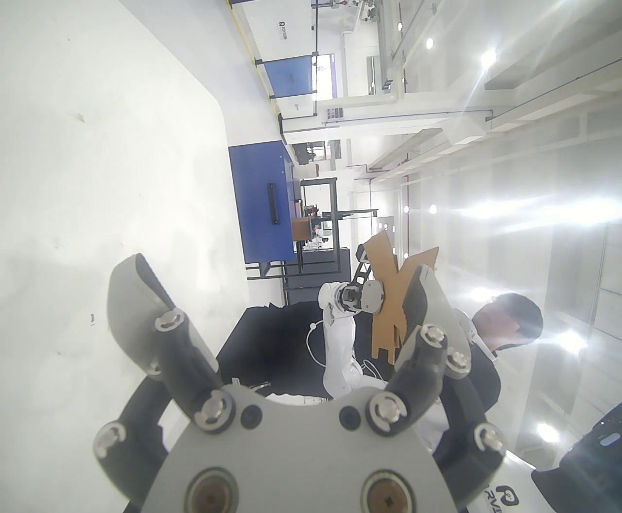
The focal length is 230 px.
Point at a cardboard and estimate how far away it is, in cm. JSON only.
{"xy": [389, 323], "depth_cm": 36.4}
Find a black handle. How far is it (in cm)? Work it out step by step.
Pixel: (270, 186)
Endpoints: (271, 182), (275, 224)
Size in pixels = sqrt((275 - 271)**2 + (224 - 182)**2) = 42 px
True size ~ 13.8 cm
Distance = focal length * true size / size in pixels = 230 * 13.8 / 42 = 75.6 cm
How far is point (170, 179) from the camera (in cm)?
38.4
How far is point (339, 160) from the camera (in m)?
7.016
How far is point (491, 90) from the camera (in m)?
4.468
